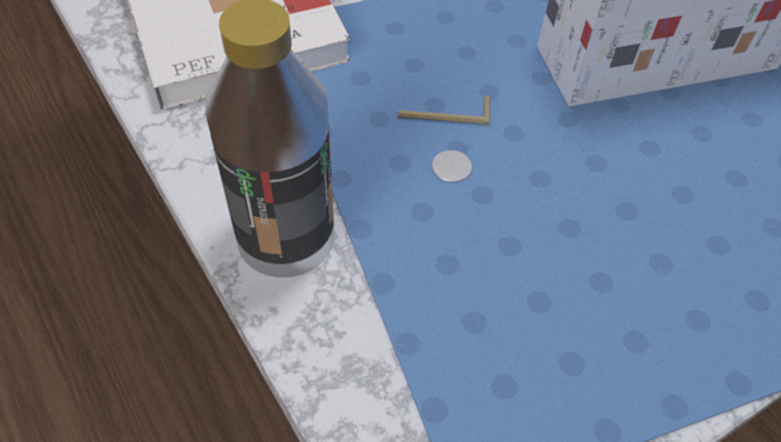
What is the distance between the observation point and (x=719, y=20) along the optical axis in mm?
497

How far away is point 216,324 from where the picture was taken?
1105mm

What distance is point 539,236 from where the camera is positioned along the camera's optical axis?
46.8 cm

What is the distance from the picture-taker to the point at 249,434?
3.334 ft

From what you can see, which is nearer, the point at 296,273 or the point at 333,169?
the point at 296,273

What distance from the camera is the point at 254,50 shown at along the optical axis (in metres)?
0.32

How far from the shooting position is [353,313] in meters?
0.44

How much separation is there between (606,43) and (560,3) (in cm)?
4.6

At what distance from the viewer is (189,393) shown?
3.430ft

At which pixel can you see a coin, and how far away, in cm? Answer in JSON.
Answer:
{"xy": [451, 167], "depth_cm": 49.4}

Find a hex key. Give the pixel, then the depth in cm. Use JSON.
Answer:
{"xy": [452, 117], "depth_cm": 51.5}

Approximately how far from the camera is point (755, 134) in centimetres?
51.9

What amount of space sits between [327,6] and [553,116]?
175 mm

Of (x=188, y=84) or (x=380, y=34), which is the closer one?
(x=188, y=84)

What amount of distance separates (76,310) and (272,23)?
0.90 m

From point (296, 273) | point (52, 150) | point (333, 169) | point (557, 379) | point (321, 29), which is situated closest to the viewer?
point (557, 379)

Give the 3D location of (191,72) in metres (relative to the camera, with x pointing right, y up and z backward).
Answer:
(-0.130, 0.097, -0.508)

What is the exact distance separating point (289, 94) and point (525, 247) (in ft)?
0.61

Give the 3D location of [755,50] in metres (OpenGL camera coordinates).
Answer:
(0.249, 0.116, -0.531)
